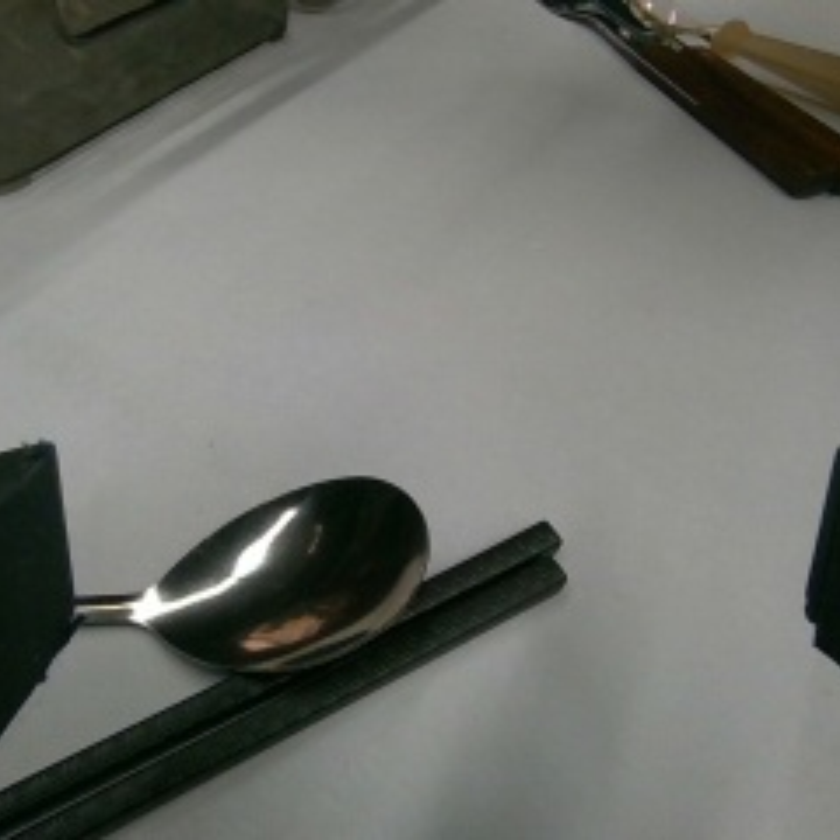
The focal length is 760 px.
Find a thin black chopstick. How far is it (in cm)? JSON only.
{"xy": [218, 726], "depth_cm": 12.6}
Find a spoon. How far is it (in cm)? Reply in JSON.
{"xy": [295, 582], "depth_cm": 13.4}
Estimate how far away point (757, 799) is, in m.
0.130
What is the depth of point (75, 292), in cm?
19.3
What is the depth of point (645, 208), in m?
0.247
